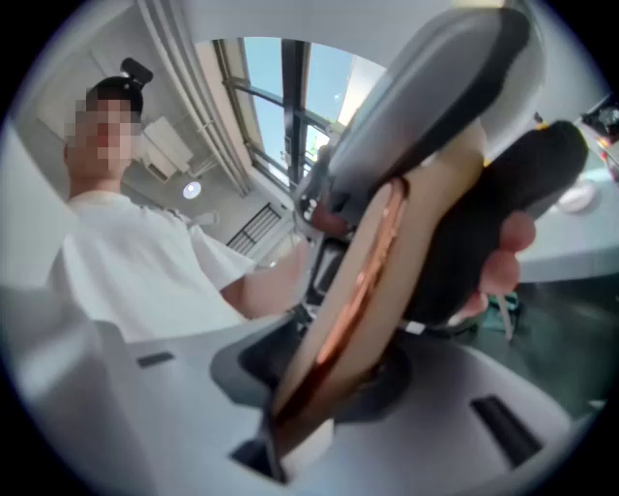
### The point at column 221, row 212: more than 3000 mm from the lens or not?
yes

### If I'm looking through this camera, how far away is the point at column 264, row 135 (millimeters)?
2765 mm

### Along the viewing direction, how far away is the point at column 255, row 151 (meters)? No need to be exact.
3.33 m

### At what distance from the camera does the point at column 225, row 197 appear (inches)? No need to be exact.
197 in

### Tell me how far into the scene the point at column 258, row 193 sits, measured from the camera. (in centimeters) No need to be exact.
518 cm

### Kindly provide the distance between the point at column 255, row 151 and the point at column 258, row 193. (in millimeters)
1985 mm

